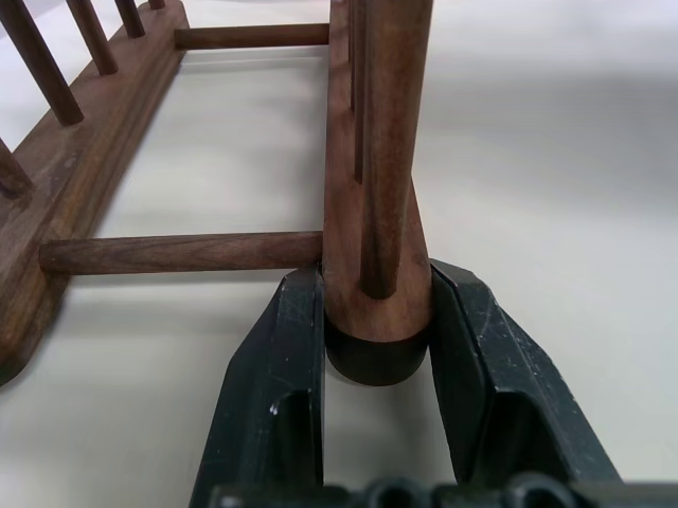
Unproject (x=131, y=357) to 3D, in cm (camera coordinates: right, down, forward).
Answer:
(-5.0, 2.4, 10.1)

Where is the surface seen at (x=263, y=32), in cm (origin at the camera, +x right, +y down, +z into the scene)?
(-3.7, -11.3, 20.7)

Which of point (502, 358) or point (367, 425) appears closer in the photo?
point (502, 358)

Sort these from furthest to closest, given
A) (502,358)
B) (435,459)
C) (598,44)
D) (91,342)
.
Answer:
(598,44), (91,342), (435,459), (502,358)

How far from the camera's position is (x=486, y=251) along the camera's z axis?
11.9cm

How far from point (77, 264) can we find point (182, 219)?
38 millimetres

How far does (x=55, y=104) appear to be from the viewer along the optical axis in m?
0.134

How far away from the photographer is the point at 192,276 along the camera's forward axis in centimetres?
11.7

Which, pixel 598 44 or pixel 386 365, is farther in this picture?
pixel 598 44

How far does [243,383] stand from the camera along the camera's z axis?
62 millimetres

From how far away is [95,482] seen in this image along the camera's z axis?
8.1 cm

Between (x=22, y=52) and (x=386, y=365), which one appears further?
(x=22, y=52)

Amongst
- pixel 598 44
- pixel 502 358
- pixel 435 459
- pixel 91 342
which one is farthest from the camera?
pixel 598 44

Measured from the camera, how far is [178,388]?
0.094 metres

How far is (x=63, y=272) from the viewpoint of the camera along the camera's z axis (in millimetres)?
105

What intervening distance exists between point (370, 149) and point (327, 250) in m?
0.036

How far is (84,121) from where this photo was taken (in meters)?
0.140

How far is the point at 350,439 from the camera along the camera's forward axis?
8.5cm

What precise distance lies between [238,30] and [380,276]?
0.175 meters

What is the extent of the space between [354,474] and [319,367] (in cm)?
3.3

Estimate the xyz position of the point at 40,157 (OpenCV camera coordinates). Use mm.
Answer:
(-91, -31, 127)

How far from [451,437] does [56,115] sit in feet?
0.496
